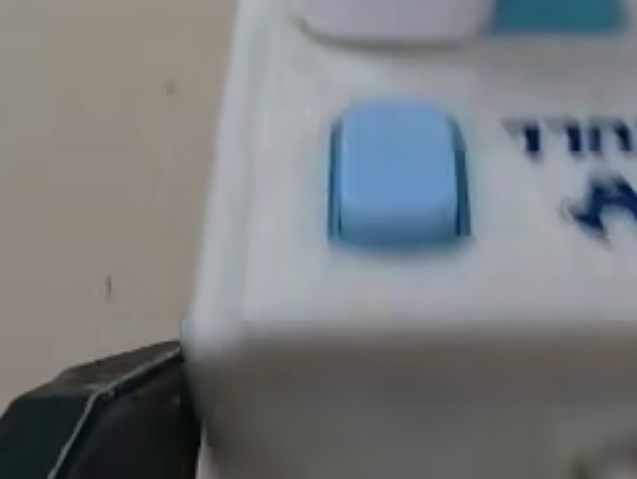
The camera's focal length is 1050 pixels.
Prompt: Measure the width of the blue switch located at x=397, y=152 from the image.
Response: 11 mm.

